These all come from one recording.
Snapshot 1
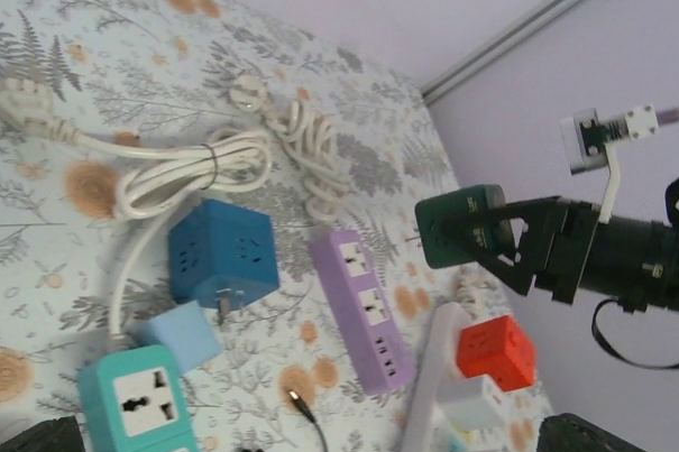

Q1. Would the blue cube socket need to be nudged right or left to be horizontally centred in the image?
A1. right

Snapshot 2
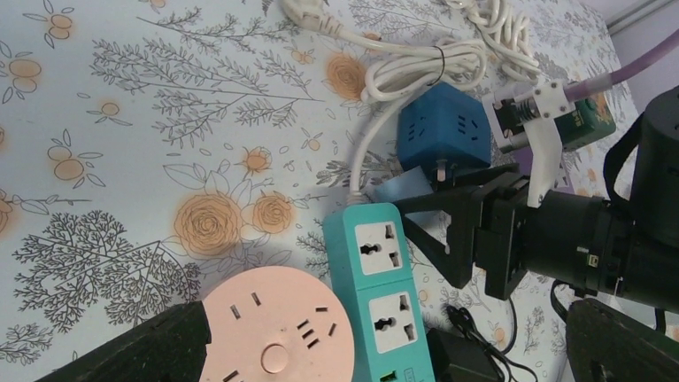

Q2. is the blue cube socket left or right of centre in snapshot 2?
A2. right

